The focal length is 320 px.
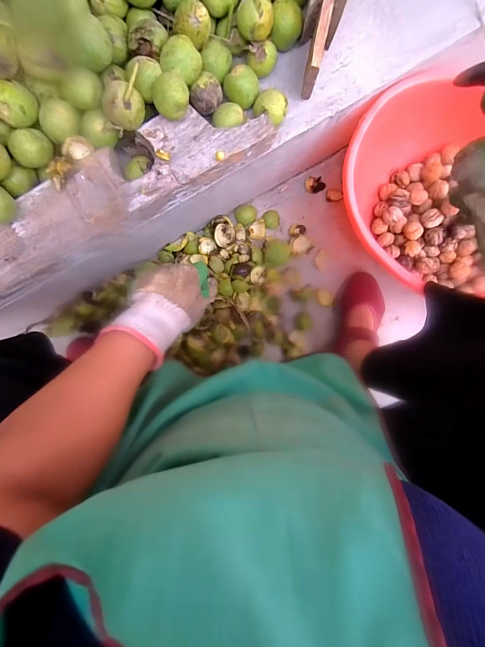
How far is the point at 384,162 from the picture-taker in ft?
1.987

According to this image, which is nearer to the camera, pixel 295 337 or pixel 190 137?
pixel 190 137

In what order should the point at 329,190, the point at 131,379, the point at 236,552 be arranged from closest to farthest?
the point at 236,552 < the point at 131,379 < the point at 329,190

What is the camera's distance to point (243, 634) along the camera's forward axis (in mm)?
112

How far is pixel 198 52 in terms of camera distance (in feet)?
1.210

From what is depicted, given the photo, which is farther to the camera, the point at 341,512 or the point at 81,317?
the point at 81,317

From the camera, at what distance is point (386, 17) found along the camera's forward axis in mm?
447

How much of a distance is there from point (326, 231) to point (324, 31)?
0.324 m

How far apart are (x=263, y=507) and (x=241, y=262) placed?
20.37 inches

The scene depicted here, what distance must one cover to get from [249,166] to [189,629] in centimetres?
50.0

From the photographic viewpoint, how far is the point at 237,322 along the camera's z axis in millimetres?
636

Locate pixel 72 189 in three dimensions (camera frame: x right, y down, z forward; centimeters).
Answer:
(-21.0, -16.5, 39.4)

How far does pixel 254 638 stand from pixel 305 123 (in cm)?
53.0

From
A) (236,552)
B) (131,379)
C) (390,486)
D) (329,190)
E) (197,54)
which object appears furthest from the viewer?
(329,190)

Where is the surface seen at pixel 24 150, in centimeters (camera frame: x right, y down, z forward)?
(-25.0, -19.8, 36.6)

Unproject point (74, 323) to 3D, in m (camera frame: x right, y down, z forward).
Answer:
(-0.338, -0.001, 0.643)

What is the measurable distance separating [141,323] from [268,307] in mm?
362

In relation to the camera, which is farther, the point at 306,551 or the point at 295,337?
the point at 295,337

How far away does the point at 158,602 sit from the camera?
12.0 centimetres

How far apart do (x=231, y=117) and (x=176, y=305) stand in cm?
25.8

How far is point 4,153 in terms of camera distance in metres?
0.363

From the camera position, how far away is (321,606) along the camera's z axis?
122 millimetres

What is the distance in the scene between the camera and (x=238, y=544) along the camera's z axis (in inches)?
5.49
